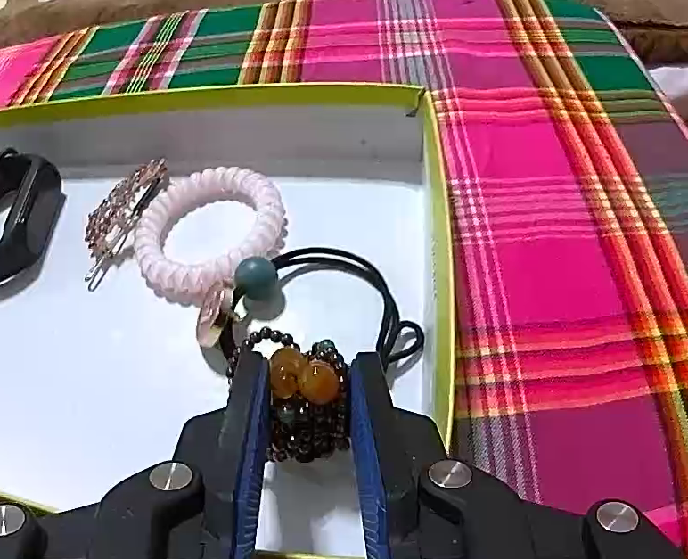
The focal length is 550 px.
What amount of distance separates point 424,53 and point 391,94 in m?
0.09

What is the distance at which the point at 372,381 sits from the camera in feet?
0.34

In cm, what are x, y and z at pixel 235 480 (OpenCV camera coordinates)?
(-1.5, 2.9, 7.4)

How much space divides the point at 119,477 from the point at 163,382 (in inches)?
1.26

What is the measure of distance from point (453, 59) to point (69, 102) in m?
0.18

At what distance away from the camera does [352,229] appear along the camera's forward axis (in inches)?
7.36

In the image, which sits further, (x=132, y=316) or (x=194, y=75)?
(x=194, y=75)

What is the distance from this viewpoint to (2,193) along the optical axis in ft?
0.68

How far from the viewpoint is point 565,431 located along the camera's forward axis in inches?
5.46

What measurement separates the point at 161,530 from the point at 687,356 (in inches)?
6.10

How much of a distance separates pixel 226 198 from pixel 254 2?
34.4 centimetres

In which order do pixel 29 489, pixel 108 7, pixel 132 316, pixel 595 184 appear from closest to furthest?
pixel 29 489 → pixel 132 316 → pixel 595 184 → pixel 108 7

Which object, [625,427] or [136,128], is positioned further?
[136,128]

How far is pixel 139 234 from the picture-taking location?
18.1 centimetres

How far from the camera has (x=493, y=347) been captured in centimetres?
15.7

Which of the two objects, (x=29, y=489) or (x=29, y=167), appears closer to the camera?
(x=29, y=489)

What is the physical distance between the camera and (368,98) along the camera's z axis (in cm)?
18.8

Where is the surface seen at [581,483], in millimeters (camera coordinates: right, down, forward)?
(63, 55, 129)

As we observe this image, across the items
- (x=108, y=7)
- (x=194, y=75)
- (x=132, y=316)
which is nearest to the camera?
(x=132, y=316)

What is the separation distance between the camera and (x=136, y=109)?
19.9 cm

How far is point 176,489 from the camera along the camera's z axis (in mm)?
70

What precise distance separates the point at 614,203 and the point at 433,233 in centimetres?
8.4

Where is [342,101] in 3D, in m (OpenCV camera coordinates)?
(0.000, -0.064, 0.189)
